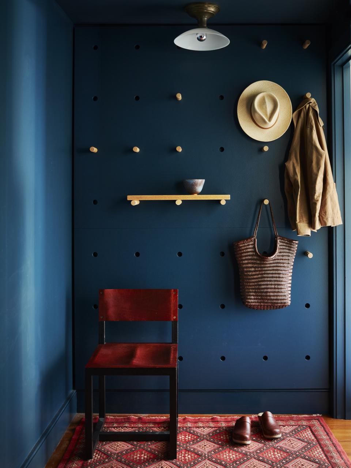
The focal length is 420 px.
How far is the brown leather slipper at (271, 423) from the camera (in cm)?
224.0
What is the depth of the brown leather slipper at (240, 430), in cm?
219.9
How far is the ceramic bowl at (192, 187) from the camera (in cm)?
240.2
